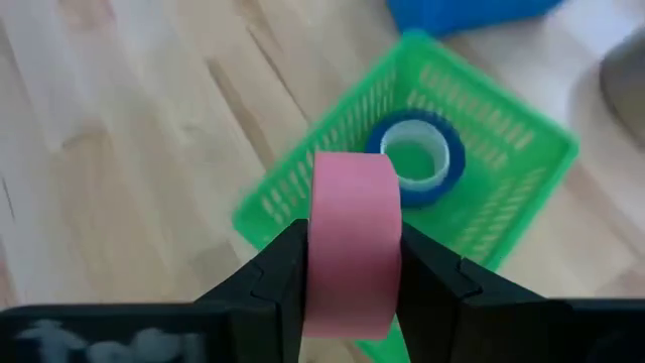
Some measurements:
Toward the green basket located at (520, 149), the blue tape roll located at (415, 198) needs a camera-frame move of 6.2 cm right, 2.8 cm up and 0.0 cm back.
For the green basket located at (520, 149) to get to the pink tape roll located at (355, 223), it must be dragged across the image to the left.
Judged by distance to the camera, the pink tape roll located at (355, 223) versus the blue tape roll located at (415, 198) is closer.
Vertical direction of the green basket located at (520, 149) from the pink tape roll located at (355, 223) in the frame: up
